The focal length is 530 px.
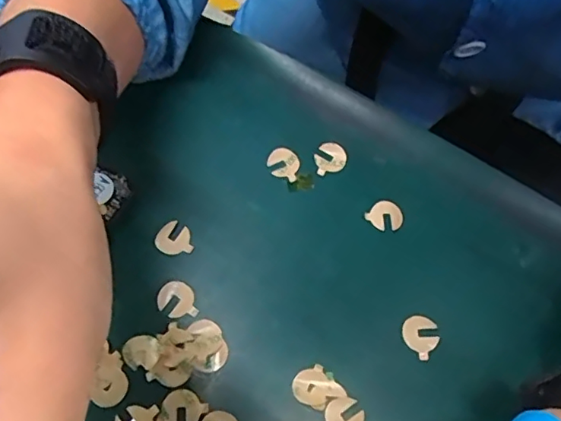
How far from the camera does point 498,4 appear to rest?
269mm

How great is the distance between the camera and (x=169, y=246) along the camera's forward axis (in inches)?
10.62

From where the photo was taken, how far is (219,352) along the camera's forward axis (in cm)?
24.9

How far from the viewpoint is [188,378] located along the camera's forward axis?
0.797 feet

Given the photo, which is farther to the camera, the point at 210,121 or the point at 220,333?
the point at 210,121

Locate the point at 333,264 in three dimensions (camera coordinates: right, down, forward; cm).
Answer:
(2.8, 2.8, 27.5)

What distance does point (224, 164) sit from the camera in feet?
0.96

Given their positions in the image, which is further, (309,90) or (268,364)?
(309,90)

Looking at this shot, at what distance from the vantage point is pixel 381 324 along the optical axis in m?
0.26

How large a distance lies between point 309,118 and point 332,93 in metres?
0.02

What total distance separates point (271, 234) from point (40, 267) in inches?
6.22

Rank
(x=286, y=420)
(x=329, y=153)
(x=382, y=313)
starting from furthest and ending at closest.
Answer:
(x=329, y=153) > (x=382, y=313) > (x=286, y=420)

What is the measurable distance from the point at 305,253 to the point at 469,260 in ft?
0.28

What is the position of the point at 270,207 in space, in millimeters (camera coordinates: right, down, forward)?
(-6, -2, 285)

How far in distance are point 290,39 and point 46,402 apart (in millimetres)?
458

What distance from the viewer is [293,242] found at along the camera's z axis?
279mm

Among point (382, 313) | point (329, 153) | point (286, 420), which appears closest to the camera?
point (286, 420)

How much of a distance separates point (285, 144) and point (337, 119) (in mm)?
35

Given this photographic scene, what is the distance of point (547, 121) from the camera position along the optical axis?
457 millimetres

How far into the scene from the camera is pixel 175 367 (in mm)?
244

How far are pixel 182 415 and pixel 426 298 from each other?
0.13 metres

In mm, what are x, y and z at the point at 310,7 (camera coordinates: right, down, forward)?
(30, -201, 520)

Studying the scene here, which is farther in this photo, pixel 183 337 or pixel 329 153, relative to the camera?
pixel 329 153
